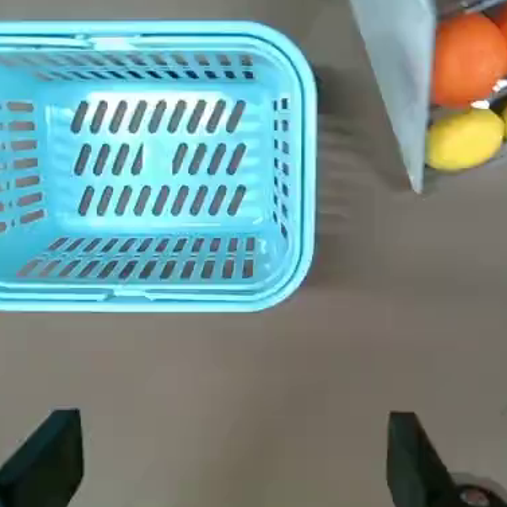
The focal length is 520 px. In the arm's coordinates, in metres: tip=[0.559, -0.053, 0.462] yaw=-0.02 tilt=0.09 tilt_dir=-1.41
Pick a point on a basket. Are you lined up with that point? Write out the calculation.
Basket: pixel (109, 34)
Going straight down, the gripper lands at: (259, 210)
Offset right in the image ≈ -0.111 m
Offset up in the image ≈ 0.162 m
Image right, in the arm's axes = (cos(yaw), sin(yaw)) = (cos(-0.02), sin(-0.02)) = (1.000, -0.020)
Image up, in the arm's axes = (-sin(yaw), cos(yaw)) = (0.020, 1.000)
Move = offset right · image right + offset up · image up = -0.111 · (1.000, -0.020) + 0.162 · (0.020, 1.000) = (-0.108, 0.164) m
Target = tip + move = (0.559, -0.053) + (-0.108, 0.164) = (0.451, 0.111) m
Distance to move = √((-0.108)² + 0.164²) = 0.196 m
Lined up (within 0.02 m)? 0.196 ≥ 0.02, so no
